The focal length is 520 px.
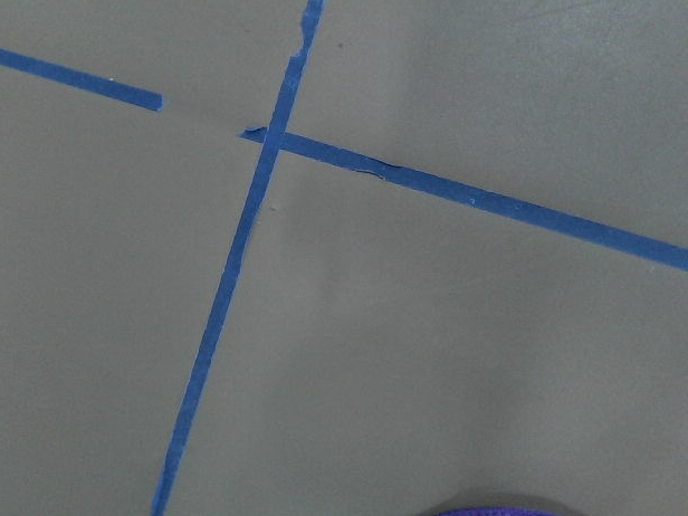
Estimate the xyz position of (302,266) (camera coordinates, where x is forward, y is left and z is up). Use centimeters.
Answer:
(28.3, 2.3, -0.5)

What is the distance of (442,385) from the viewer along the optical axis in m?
0.269

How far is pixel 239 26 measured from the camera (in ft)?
0.944

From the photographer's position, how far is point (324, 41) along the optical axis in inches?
10.96

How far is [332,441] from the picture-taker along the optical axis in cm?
28.1

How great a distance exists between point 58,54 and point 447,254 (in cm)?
25.9

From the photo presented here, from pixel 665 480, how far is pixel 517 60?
0.715ft

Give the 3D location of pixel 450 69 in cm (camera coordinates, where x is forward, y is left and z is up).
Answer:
(26.6, -5.5, 9.7)

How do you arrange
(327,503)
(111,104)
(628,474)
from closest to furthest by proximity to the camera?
(628,474), (327,503), (111,104)

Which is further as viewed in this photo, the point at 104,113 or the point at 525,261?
the point at 104,113

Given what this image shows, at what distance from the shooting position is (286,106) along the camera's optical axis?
0.283 metres

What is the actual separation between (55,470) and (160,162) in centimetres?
20.0

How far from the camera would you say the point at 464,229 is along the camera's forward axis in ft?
0.870

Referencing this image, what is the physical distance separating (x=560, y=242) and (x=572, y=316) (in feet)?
0.121

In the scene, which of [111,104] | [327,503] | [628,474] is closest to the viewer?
[628,474]

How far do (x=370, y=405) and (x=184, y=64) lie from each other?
21.7cm

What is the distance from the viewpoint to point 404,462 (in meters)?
0.273

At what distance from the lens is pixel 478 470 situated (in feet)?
0.872

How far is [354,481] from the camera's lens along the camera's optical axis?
27.9cm

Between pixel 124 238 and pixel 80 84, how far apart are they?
0.096 m

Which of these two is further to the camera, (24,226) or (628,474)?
(24,226)

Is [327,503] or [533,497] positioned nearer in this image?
[533,497]

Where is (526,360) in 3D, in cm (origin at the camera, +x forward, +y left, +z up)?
(26.0, -9.2, -5.2)
